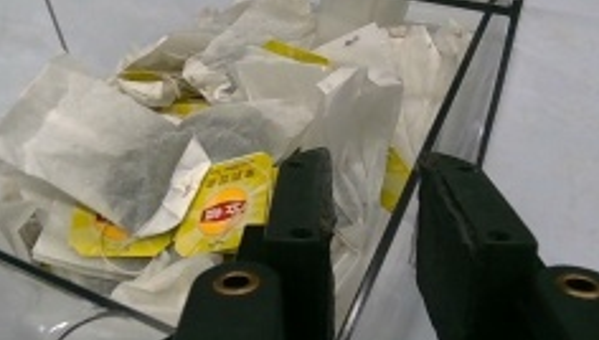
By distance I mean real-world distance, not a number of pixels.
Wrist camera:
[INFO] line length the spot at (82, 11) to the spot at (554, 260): 19.8 cm
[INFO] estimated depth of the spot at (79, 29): 20.4 cm
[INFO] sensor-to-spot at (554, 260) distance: 20.9 cm
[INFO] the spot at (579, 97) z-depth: 28.7 cm
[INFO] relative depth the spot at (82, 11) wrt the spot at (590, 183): -3.9 cm
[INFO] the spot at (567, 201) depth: 23.2 cm
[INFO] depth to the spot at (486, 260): 7.3 cm
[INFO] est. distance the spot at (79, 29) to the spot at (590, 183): 21.9 cm
